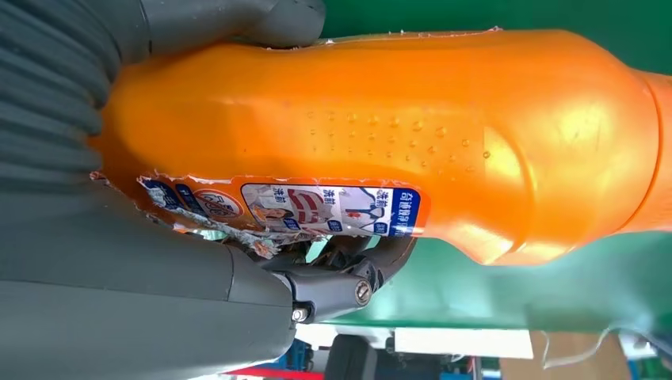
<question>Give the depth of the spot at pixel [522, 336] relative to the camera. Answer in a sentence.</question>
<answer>In this image, the depth of the spot at pixel [522, 336] is roughly 606 mm.</answer>
